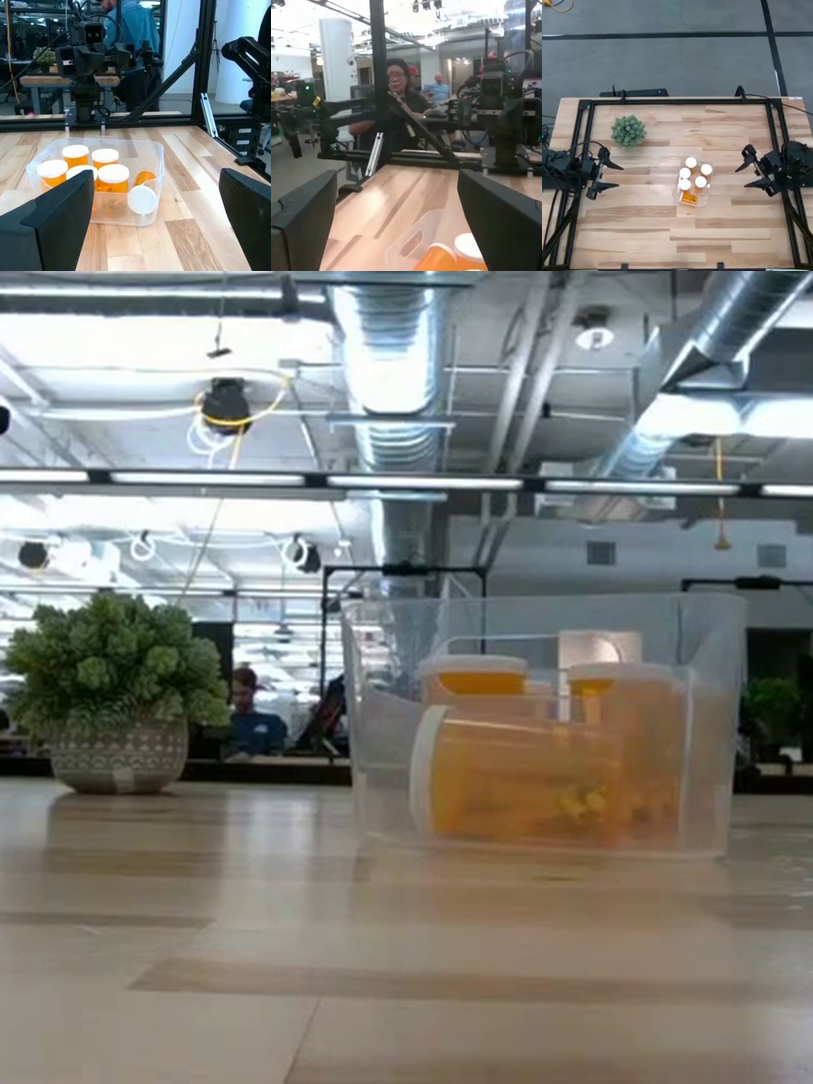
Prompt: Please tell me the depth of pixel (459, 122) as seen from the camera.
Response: Roughly 58.5 cm from the viewpoint.

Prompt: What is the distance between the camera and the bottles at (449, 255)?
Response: The bottles at (449, 255) sits about 32.0 cm away.

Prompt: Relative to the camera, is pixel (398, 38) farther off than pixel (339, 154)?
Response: yep

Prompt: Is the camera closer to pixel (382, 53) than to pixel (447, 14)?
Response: yep

